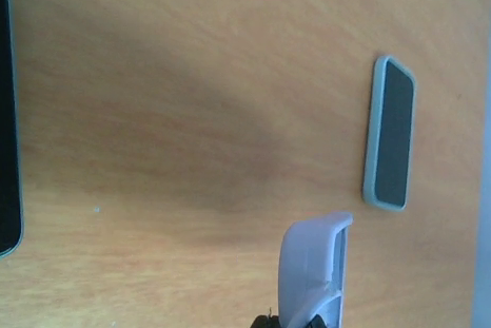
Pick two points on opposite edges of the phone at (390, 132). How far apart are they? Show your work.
True size ≈ 15.3 cm
Edges: (384, 208), (397, 61)
Size in pixels = √((397 - 384)² + (208 - 61)²) = 148 px
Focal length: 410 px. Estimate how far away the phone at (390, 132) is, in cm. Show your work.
Distance = focal length × true size / size in pixels = 410 × 15.3 / 148 = 42.4 cm
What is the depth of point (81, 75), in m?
0.198
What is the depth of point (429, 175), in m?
0.530
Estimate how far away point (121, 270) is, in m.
0.217
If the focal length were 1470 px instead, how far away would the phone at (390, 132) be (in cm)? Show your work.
Distance = focal length × true size / size in pixels = 1470 × 15.3 / 148 = 152.0 cm
